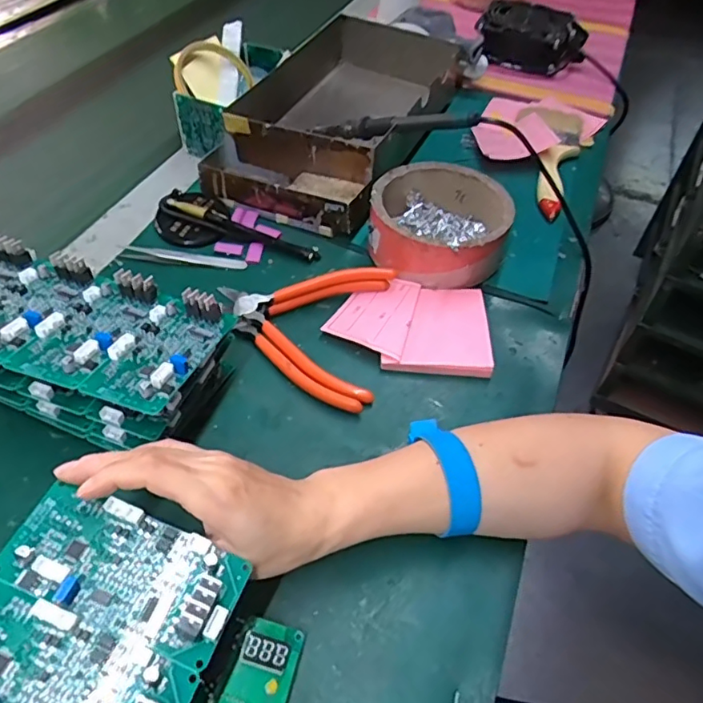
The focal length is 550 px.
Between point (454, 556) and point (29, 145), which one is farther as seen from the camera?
point (29, 145)

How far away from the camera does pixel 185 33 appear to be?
32.44 inches

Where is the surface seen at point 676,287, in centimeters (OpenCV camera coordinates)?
(58.5, -11.6, 99.5)

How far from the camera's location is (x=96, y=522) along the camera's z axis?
0.265m

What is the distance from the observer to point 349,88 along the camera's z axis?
66.7 centimetres

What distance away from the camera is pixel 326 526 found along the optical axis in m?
0.290

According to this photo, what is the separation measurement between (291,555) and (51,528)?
0.115 m

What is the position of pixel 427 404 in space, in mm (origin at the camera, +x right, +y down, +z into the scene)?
(56, 40, 411)

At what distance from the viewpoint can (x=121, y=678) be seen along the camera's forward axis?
0.761ft

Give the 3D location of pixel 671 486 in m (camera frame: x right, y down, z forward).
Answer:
(0.163, 0.069, 0.282)

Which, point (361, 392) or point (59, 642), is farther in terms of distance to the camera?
point (361, 392)

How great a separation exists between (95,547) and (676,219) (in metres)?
1.338

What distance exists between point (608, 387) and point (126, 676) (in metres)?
1.160

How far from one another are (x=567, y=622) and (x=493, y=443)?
0.812 meters

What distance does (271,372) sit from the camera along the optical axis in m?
0.421

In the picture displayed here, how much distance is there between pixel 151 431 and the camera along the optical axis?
0.331 m

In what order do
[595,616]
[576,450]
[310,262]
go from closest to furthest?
1. [576,450]
2. [310,262]
3. [595,616]

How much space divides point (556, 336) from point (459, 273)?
0.095m

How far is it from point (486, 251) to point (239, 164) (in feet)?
0.876

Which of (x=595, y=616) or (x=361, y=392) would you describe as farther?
(x=595, y=616)

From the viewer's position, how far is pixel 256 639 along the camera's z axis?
0.291m

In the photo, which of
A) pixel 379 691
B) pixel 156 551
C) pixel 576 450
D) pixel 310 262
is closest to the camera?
pixel 156 551

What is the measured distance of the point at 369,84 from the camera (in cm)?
68.0
